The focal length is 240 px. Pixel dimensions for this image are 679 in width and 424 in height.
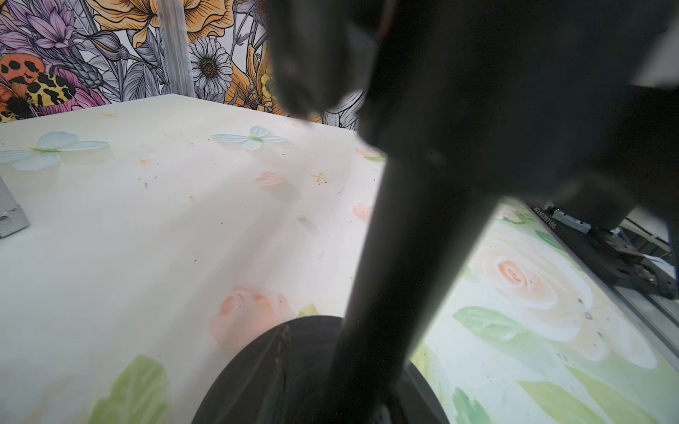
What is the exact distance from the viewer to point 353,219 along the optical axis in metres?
0.250

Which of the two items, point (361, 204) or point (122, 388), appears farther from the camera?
point (361, 204)

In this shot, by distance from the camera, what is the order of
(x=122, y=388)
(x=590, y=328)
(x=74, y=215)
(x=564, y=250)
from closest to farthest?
1. (x=122, y=388)
2. (x=590, y=328)
3. (x=74, y=215)
4. (x=564, y=250)

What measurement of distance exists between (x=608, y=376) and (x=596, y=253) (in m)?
0.148

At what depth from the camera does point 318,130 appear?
49.4cm

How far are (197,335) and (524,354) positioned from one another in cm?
20.1

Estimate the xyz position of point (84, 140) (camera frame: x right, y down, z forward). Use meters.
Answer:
(-0.325, -0.079, 0.311)

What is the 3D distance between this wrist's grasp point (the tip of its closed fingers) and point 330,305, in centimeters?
6.8

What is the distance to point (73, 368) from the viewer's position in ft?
0.375

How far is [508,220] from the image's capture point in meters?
0.296

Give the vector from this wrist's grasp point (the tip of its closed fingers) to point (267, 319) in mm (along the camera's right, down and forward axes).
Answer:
(-40, 16, 52)

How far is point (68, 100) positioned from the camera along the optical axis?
41.5cm

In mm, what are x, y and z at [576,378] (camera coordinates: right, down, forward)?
(148, 99, 145)

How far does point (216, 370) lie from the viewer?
121 mm

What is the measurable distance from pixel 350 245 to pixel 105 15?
615 mm

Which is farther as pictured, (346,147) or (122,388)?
(346,147)

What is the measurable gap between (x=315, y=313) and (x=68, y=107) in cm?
56.8

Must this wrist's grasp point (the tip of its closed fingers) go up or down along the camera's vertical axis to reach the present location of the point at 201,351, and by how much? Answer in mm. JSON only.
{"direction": "down", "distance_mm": 23}

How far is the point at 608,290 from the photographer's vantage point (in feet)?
0.706

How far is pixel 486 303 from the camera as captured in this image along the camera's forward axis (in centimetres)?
18.2

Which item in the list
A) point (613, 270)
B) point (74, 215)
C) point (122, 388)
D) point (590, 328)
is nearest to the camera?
point (122, 388)

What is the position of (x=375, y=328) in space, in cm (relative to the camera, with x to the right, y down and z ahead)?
(0.9, 2.4, 5.0)

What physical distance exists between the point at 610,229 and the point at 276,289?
0.369 m

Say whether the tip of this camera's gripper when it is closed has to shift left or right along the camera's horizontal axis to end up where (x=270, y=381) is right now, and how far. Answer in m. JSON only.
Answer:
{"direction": "left", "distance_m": 0.017}

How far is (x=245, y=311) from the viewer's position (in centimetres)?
15.0

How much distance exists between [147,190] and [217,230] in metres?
0.099
